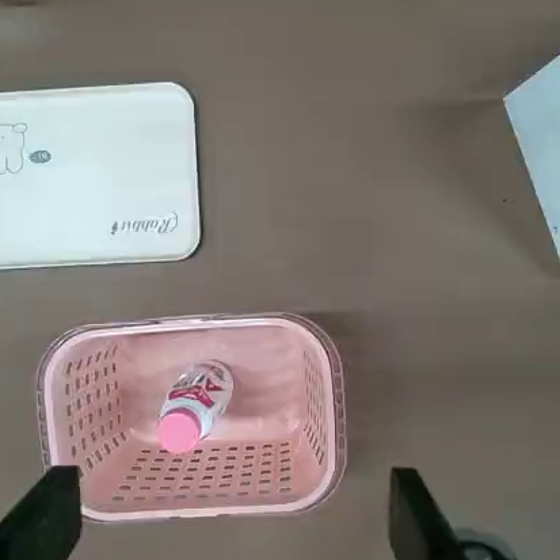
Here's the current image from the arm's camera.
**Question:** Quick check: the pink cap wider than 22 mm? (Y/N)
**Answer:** Y

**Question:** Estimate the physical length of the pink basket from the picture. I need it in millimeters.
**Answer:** around 296 mm

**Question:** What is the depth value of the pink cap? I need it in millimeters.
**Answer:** I'd estimate 478 mm.

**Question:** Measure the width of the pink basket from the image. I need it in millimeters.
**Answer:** 199 mm wide.

